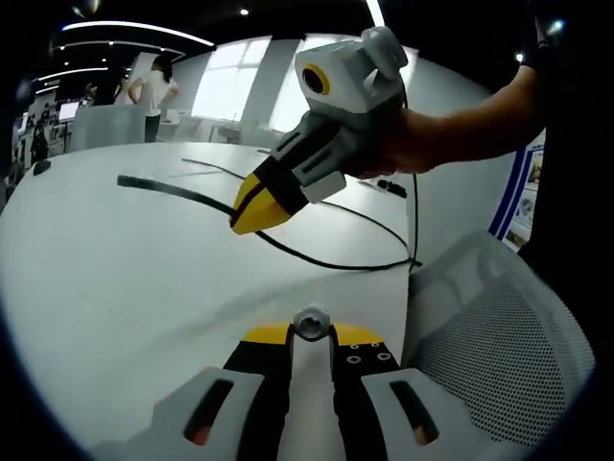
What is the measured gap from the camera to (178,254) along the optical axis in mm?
210

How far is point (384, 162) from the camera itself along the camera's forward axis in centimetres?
16.7

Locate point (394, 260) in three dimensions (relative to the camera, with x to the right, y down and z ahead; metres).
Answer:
(0.175, 0.057, 0.395)

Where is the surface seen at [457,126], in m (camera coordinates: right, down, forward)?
(0.149, -0.109, 0.145)

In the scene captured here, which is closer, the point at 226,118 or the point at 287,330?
the point at 287,330

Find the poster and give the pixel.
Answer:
[523, 196]

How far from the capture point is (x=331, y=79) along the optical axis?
110 millimetres

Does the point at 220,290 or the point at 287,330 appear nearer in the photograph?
the point at 287,330

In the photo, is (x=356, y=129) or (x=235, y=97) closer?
(x=356, y=129)

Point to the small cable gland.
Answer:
[311, 323]

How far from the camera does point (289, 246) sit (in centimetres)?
31.6

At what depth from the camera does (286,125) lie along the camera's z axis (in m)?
2.841

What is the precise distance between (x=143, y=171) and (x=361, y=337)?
604 millimetres

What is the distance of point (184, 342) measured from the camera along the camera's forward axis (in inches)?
4.87

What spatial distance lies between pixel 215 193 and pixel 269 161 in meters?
0.289

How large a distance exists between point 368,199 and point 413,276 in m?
0.612

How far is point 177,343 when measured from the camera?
0.120 meters

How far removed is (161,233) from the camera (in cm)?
22.6

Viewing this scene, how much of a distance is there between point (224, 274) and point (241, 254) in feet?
0.160
